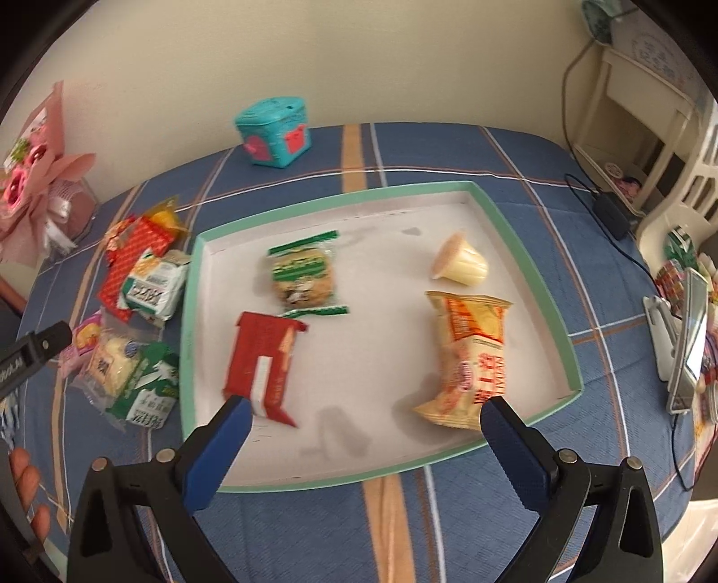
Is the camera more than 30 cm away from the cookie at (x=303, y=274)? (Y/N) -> N
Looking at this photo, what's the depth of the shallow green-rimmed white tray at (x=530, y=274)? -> around 20.4 cm
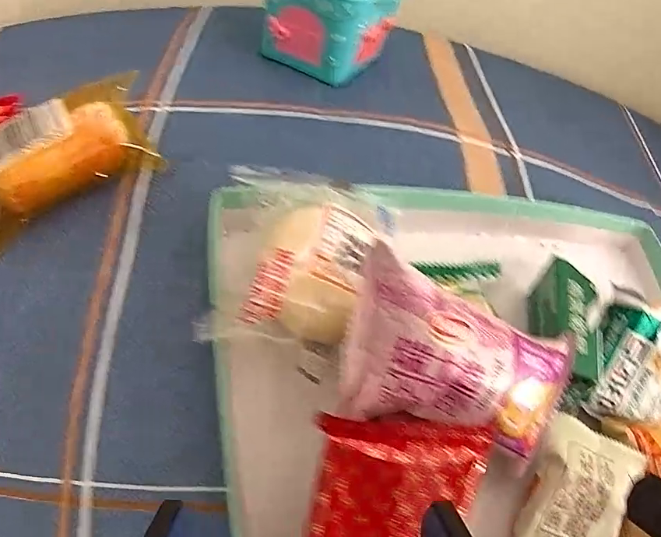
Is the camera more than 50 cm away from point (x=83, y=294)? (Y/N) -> N
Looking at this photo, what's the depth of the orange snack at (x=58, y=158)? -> around 20.6 cm
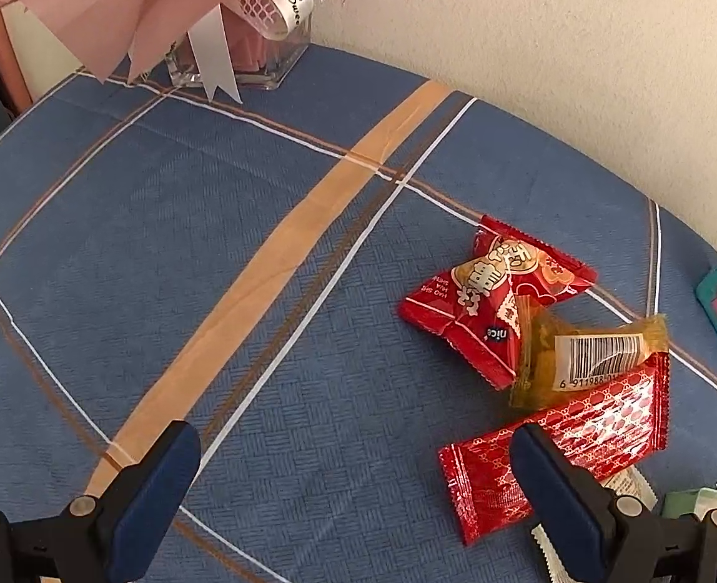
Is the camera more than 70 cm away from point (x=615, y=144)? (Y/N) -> N
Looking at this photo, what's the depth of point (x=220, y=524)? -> around 13.8 cm
